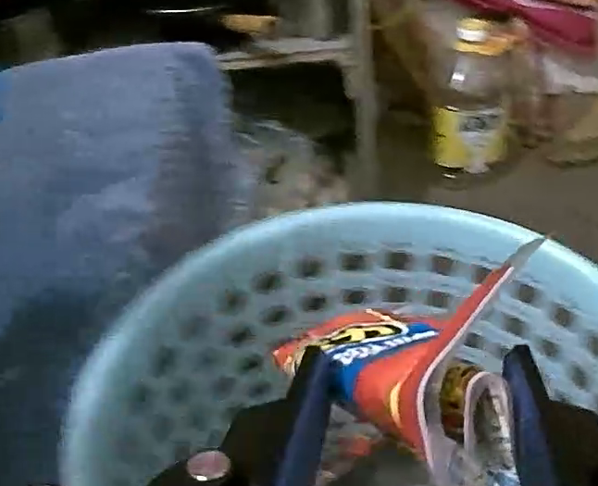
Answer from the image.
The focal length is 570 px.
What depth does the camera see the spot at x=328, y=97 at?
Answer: 103.6 cm.
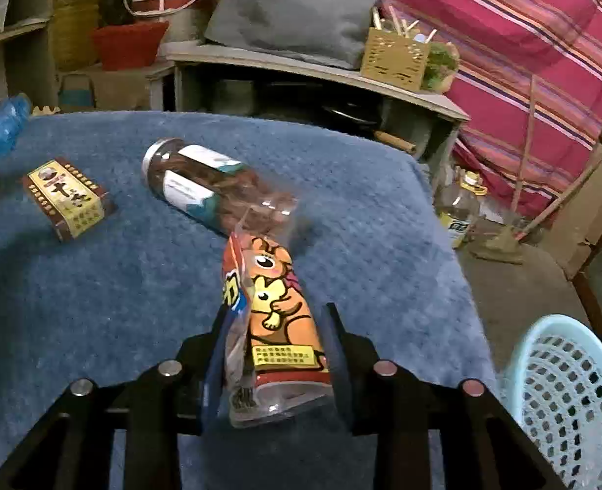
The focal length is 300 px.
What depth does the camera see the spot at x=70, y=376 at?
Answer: 12.5 cm.
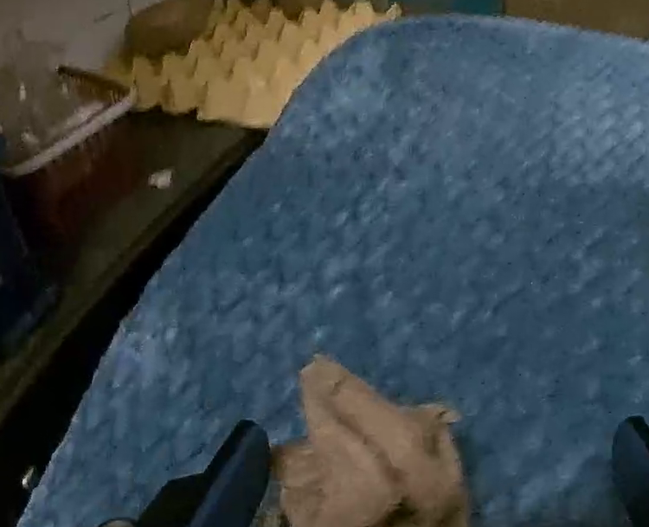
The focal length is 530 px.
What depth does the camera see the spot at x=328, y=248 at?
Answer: 19.3 cm.
